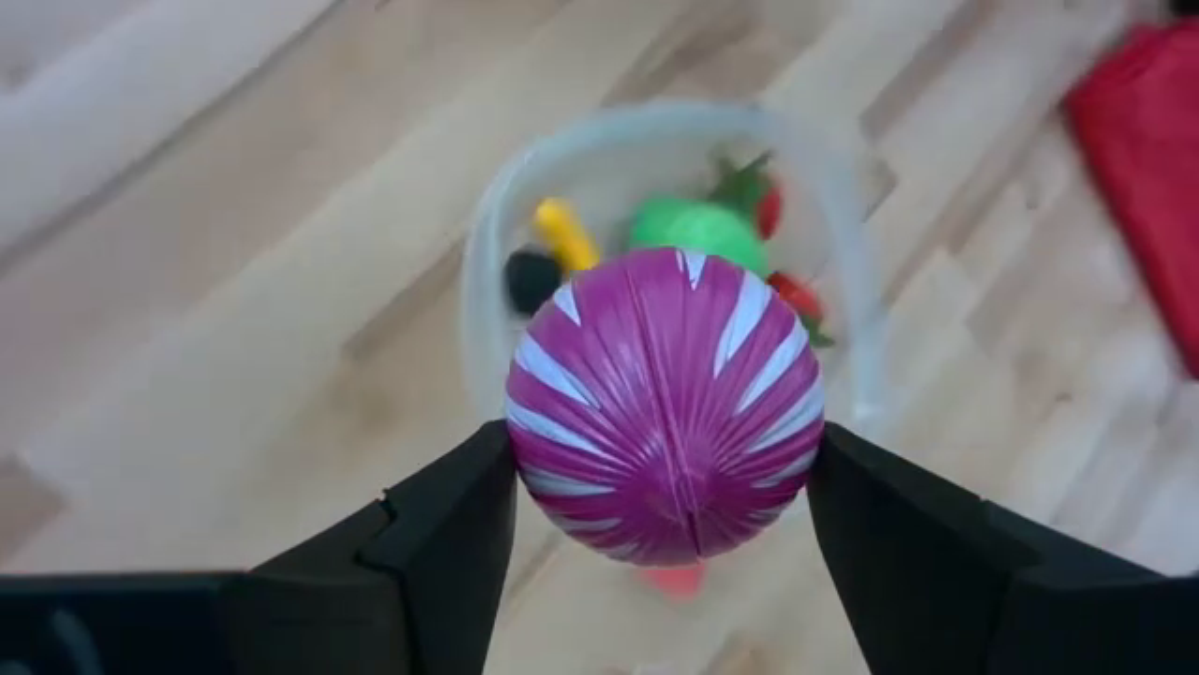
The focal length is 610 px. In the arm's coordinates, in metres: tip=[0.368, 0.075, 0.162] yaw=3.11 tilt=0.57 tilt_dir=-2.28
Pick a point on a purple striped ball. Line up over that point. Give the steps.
Purple striped ball: pixel (667, 392)
Spot straight below the gripper: (661, 449)
Gap right in the picture: about -0.005 m
Gap up in the picture: about 0.010 m
Picture right, in the arm's axes = (cos(yaw), sin(yaw)) = (cos(3.11), sin(3.11)) = (-1.000, 0.032)
Picture up, in the arm's axes = (-sin(yaw), cos(yaw)) = (-0.032, -1.000)
Move = gap right * picture right + gap up * picture up = -0.005 * (-1.000, 0.032) + 0.010 * (-0.032, -1.000) = (0.005, -0.010) m
New position = tip + move = (0.368, 0.075) + (0.005, -0.010) = (0.373, 0.065) m
Length of the move = sqrt(0.005^2 + (-0.010)^2) = 0.011 m
Lined up already (within 0.02 m)? 0.011 < 0.02, so yes
